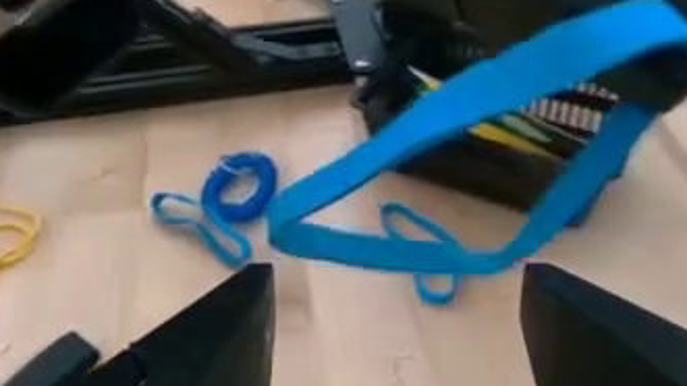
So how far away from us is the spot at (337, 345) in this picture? 33.1 centimetres
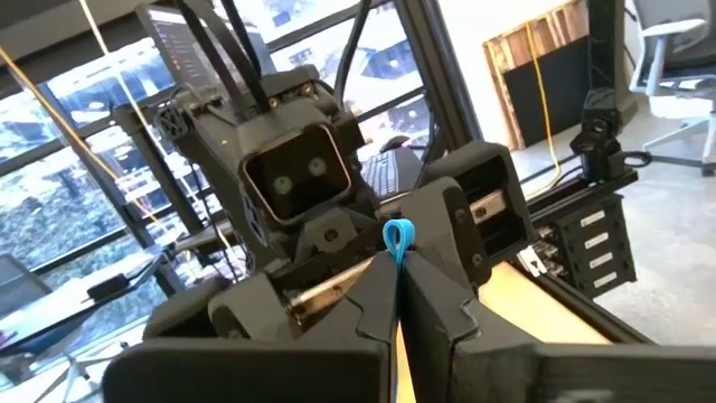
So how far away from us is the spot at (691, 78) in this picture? 180.4 centimetres
